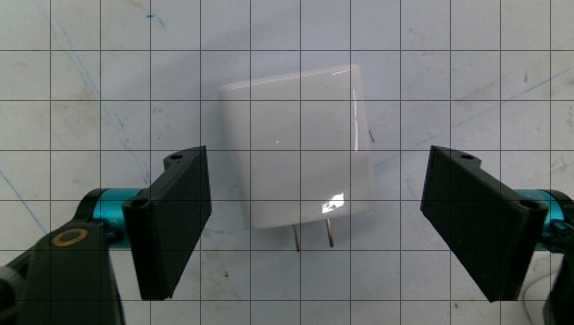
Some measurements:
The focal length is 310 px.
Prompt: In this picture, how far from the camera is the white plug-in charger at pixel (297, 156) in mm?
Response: 104 mm

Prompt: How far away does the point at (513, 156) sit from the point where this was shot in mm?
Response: 124 mm

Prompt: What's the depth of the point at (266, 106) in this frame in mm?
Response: 101 mm

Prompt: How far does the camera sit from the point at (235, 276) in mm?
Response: 133 mm

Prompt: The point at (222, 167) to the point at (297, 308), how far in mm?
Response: 71 mm

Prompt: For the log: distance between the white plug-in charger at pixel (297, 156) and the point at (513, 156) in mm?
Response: 92 mm

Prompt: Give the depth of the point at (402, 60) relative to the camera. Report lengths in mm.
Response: 118 mm

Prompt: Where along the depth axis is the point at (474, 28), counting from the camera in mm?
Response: 116 mm

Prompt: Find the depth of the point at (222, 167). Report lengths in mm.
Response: 125 mm

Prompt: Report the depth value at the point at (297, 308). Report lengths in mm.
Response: 136 mm

